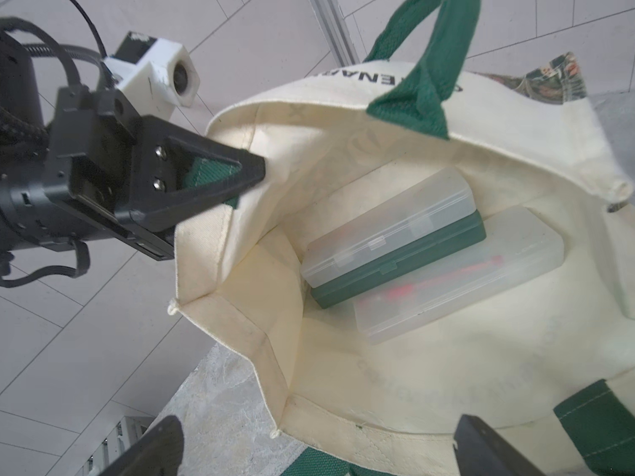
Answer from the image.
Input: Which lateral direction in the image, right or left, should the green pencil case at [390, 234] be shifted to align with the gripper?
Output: left
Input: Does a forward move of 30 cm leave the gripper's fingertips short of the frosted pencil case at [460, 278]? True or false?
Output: False
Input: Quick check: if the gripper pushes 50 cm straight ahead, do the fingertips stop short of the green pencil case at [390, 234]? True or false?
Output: False
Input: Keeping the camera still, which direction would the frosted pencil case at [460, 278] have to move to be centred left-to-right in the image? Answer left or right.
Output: left
